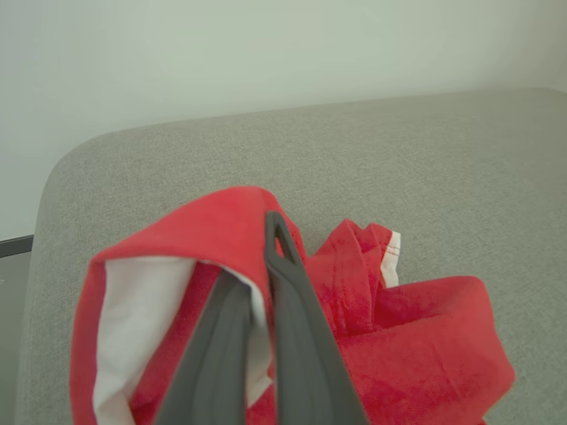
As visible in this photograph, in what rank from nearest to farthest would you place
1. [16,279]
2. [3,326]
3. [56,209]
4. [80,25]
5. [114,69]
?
[56,209], [80,25], [114,69], [3,326], [16,279]

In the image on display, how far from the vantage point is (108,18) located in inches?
12.53

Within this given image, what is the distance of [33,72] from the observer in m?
0.333

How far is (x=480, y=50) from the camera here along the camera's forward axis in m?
0.557

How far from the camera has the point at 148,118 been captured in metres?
0.442

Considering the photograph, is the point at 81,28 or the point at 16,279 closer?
the point at 81,28

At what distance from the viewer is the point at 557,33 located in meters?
0.591

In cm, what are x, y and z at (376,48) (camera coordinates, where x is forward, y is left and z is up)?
(48.0, -14.8, 26.3)

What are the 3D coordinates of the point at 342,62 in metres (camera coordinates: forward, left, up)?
(0.481, -0.094, 0.243)

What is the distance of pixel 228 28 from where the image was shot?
378 millimetres

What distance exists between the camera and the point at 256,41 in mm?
406

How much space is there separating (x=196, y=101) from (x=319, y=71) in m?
0.204

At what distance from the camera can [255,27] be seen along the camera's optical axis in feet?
1.281

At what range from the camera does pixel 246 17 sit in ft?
1.230

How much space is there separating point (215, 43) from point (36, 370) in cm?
40.8

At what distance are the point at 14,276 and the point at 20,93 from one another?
1.059 feet

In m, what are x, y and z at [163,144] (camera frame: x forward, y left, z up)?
(0.301, 0.128, 0.073)

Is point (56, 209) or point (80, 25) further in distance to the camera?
point (80, 25)

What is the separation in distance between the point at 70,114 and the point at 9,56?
0.324 feet

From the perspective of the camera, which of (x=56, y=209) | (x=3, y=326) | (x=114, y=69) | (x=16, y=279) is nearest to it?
(x=56, y=209)

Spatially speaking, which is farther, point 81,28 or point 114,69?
point 114,69

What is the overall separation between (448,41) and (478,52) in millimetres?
86

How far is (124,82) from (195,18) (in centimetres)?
13.2
